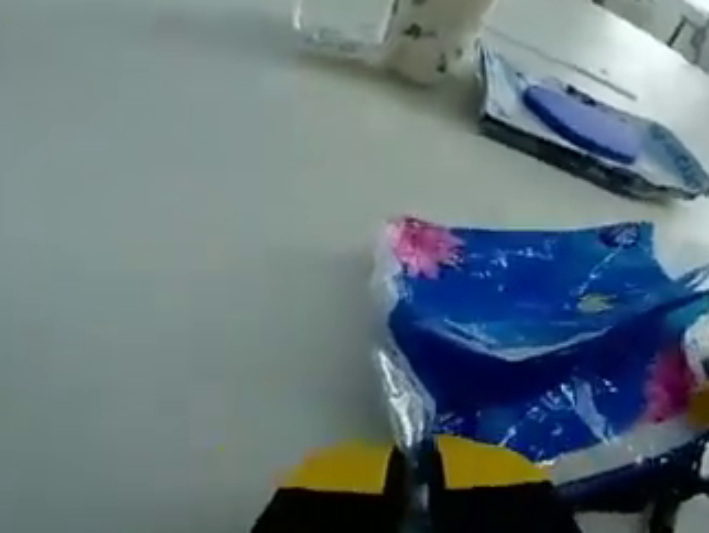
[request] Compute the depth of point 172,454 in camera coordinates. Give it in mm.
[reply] 117
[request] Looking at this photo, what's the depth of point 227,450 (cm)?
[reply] 12.2
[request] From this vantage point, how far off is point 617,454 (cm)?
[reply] 12.6
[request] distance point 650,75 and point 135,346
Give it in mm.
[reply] 729
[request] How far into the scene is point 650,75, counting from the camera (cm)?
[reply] 55.2
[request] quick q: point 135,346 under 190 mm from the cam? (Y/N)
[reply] Y.
